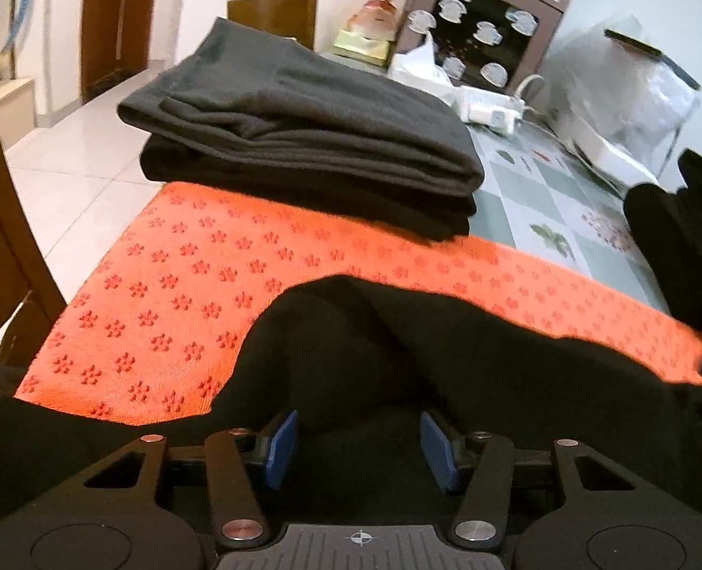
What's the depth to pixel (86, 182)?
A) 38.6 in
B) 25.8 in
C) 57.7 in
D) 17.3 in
C
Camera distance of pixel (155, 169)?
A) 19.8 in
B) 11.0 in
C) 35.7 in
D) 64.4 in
B
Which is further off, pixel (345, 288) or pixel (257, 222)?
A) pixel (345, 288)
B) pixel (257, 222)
B
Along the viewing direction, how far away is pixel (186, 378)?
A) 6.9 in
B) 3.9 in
A
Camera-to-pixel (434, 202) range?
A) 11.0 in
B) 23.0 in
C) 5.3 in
A
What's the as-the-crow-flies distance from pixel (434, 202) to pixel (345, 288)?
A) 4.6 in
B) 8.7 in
A
